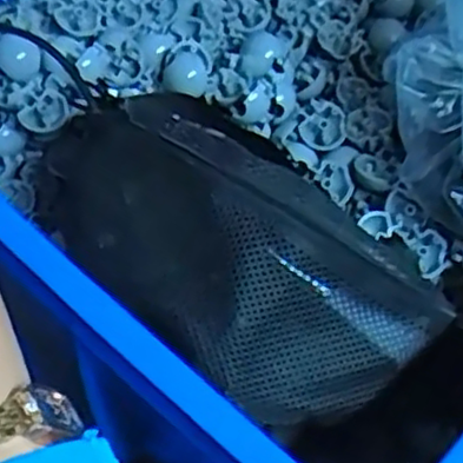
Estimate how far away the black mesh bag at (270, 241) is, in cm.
45.2
